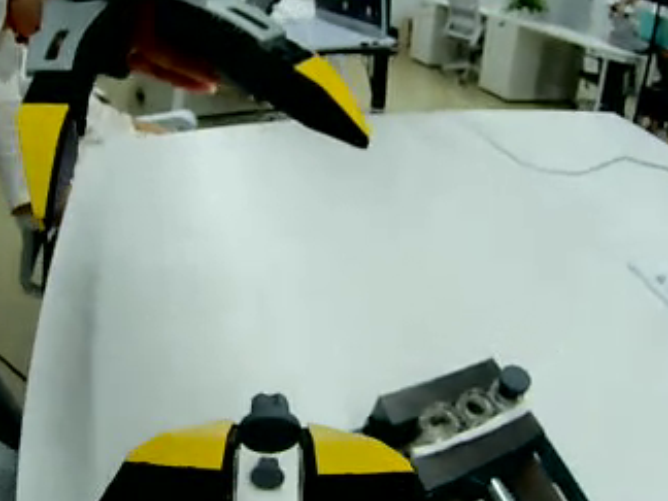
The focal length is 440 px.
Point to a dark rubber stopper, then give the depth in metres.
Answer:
(269,421), 0.118 metres

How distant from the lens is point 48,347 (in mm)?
262

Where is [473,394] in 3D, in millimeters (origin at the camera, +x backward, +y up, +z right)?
(-217, -76, 76)

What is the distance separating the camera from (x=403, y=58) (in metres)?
4.62

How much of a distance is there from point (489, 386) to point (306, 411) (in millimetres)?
110

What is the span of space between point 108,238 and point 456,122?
1.880ft

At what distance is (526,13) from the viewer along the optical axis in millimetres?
3476

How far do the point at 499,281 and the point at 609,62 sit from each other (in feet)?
12.13

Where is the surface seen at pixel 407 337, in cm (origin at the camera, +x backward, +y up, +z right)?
(-31.6, -6.4, 5.5)

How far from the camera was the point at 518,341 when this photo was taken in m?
0.32

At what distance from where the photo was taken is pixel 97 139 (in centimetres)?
76.6

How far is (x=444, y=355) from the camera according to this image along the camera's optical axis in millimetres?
303

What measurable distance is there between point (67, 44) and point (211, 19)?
7.6cm

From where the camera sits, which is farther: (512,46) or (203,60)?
(512,46)

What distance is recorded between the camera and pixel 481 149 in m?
0.62

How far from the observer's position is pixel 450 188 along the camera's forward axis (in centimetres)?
50.7

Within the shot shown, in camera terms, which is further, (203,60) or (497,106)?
(497,106)

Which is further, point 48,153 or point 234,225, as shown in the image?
point 234,225
